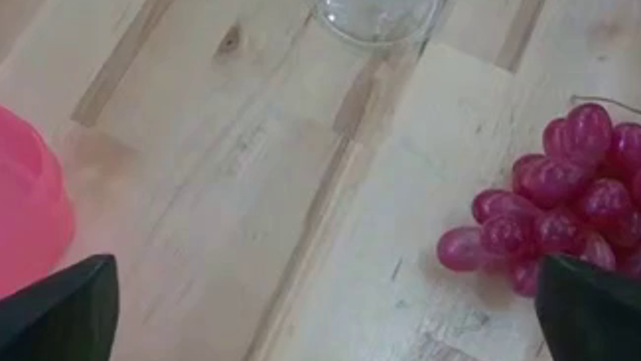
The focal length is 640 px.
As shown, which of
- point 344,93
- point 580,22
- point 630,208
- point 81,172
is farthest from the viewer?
point 580,22

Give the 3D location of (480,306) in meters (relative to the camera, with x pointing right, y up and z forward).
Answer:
(0.065, -0.051, 0.267)

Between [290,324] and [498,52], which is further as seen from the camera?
[498,52]

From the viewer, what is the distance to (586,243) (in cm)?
24.1

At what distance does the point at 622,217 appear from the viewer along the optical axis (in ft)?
0.793

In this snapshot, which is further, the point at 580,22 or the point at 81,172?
the point at 580,22

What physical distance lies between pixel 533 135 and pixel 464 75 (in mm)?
41

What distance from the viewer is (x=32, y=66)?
0.288m

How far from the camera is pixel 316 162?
0.928ft

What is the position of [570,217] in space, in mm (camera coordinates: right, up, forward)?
(89, -13, 237)

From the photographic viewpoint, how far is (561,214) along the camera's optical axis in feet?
0.774

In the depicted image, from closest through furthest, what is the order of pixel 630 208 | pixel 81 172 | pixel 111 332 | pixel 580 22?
pixel 111 332
pixel 630 208
pixel 81 172
pixel 580 22

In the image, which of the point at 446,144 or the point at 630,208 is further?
the point at 446,144

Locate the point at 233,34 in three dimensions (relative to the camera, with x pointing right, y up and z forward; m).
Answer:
(-0.042, 0.070, 0.301)

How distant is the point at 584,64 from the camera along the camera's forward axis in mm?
308

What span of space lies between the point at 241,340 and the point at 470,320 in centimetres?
9.3

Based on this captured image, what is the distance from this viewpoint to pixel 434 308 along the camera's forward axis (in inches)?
10.46

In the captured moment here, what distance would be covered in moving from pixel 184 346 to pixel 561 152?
164 mm

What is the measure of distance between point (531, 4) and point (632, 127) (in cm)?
9.7

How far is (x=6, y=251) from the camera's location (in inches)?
8.46

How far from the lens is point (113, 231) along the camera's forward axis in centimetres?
26.6

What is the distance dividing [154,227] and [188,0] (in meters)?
0.114

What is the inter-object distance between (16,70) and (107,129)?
0.179 feet
